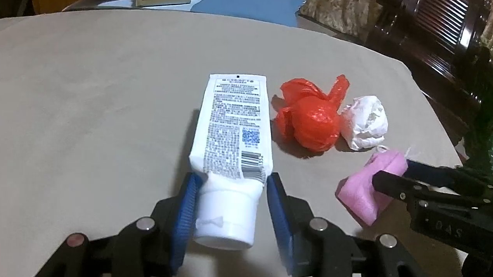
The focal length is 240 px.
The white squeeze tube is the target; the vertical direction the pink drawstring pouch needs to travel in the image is up.
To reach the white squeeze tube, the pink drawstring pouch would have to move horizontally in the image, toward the left.
